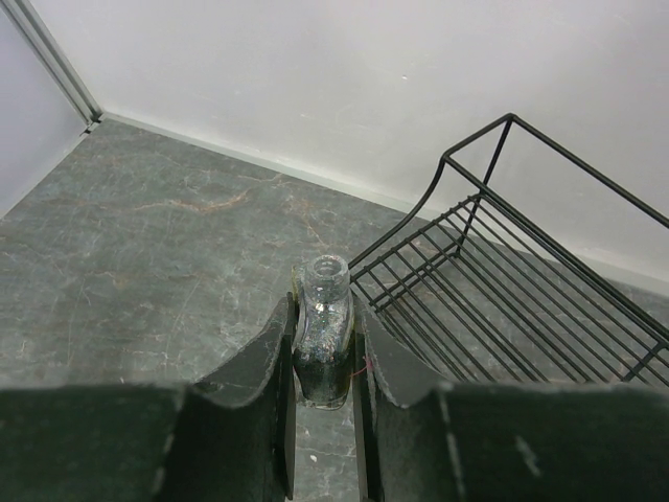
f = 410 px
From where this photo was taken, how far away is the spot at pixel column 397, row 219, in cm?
60.3 centimeters
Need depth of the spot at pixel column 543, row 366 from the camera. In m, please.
0.479 meters
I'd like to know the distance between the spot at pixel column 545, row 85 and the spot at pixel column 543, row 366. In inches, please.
12.4 inches
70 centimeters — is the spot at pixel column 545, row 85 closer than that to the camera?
yep
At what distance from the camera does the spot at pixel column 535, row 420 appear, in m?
0.033 meters
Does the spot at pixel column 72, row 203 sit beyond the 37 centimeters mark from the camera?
yep
